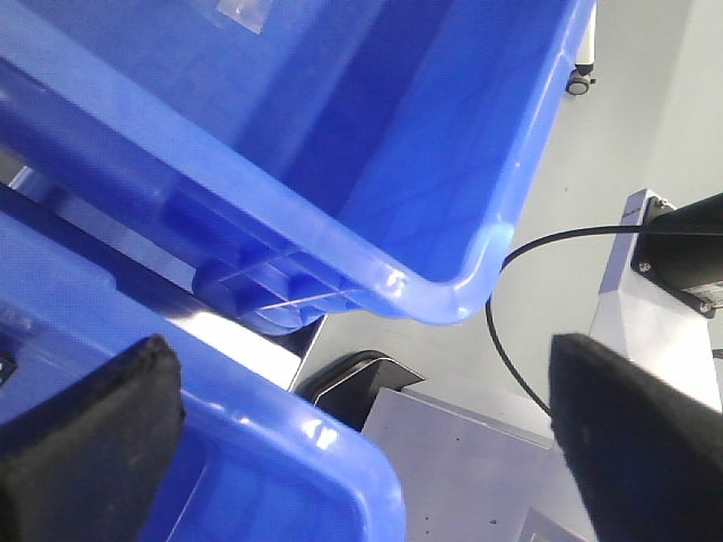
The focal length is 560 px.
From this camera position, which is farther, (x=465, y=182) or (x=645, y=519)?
(x=465, y=182)

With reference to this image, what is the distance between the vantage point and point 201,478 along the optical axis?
1.000 feet

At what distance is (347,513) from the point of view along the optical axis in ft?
0.547

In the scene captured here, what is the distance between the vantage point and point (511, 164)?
21.9 cm

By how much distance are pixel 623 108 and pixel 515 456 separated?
1350 millimetres

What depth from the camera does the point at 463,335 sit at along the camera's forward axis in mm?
1222

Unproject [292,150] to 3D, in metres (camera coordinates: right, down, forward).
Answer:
(-0.046, -0.064, 0.366)

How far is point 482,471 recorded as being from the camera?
2.035 feet

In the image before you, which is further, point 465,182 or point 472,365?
point 472,365

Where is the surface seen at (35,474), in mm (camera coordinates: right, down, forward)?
(-39, 27, 67)

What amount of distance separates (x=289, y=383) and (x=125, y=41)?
21.5cm

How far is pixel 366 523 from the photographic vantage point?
16.2 centimetres

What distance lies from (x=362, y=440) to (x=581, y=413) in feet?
0.262

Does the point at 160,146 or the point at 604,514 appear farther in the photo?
the point at 160,146

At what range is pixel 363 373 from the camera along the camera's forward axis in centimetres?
103.9

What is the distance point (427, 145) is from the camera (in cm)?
31.7

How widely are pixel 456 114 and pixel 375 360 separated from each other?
2.646 ft

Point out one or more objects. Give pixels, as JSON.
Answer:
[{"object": "black cable", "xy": [489, 320]}]
